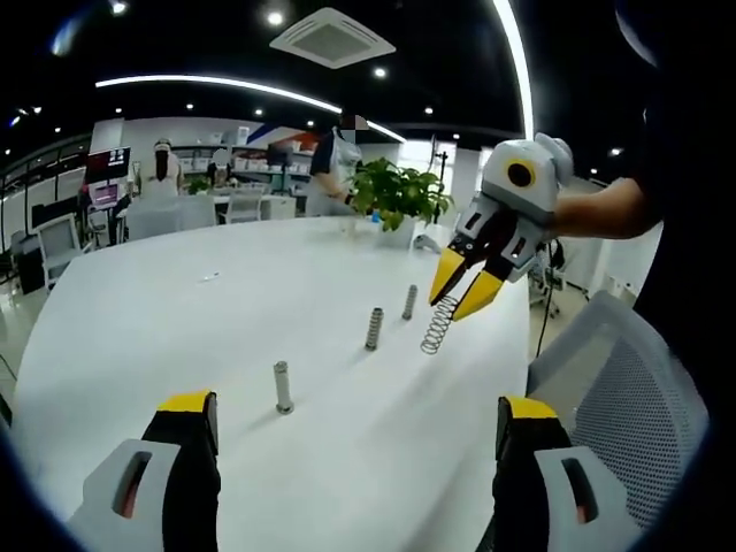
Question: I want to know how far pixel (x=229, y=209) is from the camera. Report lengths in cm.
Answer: It's roughly 257.9 cm from the lens.

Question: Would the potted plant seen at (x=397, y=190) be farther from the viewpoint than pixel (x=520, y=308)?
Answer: Yep.

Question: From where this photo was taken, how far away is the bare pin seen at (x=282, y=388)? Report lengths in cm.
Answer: About 18.7 cm.

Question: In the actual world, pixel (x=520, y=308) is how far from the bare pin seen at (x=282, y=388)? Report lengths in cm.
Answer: About 55.7 cm, straight-line.

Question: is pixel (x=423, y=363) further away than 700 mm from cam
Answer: Nope.

